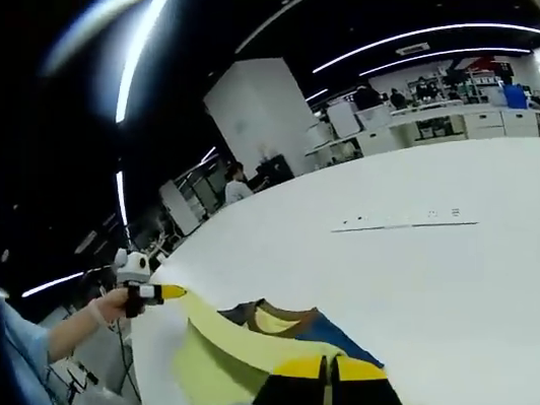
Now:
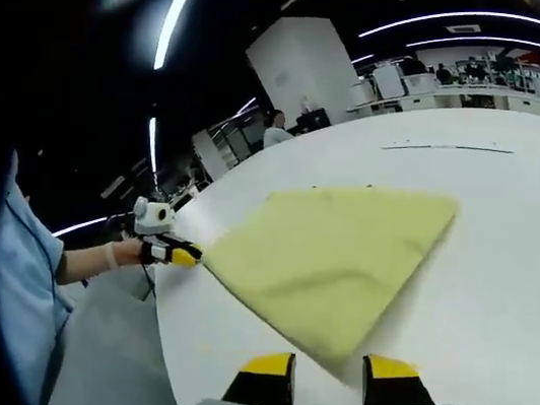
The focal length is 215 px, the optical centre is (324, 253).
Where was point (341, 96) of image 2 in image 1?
[298, 140]
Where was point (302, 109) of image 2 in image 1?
[262, 157]
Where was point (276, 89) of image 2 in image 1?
[236, 137]
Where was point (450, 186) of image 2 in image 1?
[399, 302]
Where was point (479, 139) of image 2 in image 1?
[438, 205]
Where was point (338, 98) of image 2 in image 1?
[295, 142]
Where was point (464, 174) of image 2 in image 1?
[417, 277]
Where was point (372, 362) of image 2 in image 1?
on the gripper
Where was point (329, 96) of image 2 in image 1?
[287, 141]
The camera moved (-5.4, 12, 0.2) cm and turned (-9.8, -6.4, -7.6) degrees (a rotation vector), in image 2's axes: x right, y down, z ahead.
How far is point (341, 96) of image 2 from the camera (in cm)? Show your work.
Match in image 1: (298, 140)
Lens distortion: too large to triangulate
Estimated depth ≈ 234.8 cm
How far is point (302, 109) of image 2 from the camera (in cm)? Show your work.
Match in image 1: (262, 157)
Lens distortion: too large to triangulate
Estimated depth ≈ 240.1 cm
